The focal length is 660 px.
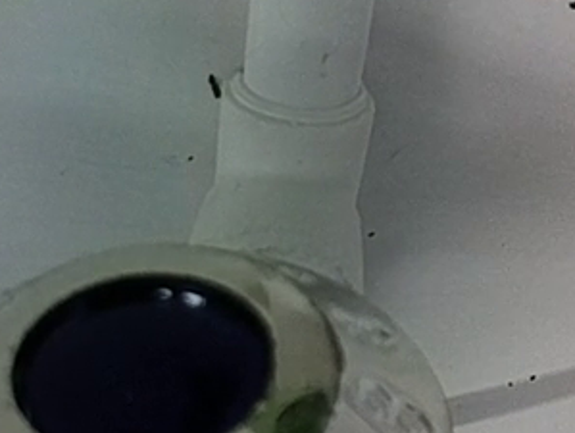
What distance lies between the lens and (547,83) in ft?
0.639

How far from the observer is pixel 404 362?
92 millimetres

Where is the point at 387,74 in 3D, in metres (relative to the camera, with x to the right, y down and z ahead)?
(0.026, -0.037, 0.169)

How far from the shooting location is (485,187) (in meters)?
0.211

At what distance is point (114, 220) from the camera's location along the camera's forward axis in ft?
0.538

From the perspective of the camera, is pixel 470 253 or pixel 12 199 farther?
pixel 470 253

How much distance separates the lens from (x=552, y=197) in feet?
0.749

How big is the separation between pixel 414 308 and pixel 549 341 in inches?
3.96

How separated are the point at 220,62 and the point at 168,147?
0.024m

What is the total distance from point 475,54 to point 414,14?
0.086 ft

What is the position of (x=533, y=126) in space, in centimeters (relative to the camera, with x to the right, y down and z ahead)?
(8.0, -2.8, 20.3)

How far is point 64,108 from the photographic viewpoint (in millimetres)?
141

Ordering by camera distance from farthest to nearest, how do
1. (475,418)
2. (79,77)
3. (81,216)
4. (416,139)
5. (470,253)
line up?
(475,418) → (470,253) → (416,139) → (81,216) → (79,77)

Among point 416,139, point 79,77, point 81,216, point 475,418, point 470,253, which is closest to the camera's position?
point 79,77

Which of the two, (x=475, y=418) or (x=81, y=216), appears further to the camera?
(x=475, y=418)

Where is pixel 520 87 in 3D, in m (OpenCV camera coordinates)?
(0.071, -0.038, 0.191)

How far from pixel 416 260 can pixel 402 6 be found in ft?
0.296

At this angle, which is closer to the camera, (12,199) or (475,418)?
(12,199)

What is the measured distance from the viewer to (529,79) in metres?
0.191

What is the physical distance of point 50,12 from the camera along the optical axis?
12.7 centimetres

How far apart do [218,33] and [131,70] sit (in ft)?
0.070

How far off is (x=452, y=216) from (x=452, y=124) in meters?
0.036

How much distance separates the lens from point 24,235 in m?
0.156
